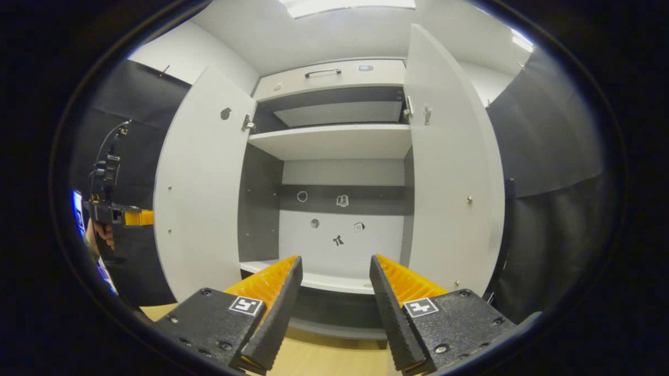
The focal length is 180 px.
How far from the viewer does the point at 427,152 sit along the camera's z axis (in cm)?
27.2

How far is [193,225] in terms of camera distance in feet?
1.096

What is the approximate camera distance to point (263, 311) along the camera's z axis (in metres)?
0.062

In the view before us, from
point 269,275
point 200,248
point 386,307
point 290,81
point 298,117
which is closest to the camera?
point 386,307

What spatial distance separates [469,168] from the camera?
0.445 feet

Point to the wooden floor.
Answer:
(325, 362)

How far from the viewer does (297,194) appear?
0.744m

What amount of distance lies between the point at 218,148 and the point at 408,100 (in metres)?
0.519

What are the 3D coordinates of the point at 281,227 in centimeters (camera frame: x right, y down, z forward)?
(-23.6, 19.9, 74.6)

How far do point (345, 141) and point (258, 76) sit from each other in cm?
50.5

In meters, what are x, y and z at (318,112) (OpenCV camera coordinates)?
(-0.062, -0.321, 0.613)

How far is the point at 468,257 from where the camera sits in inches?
4.72

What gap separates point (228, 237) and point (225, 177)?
0.206 metres

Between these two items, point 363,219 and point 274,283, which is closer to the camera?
point 274,283

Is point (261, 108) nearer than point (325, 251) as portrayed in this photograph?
Yes

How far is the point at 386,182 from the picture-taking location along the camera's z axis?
2.134 ft

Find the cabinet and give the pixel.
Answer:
(336, 74)

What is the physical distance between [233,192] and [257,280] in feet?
1.522

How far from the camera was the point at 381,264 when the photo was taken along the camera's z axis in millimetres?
126
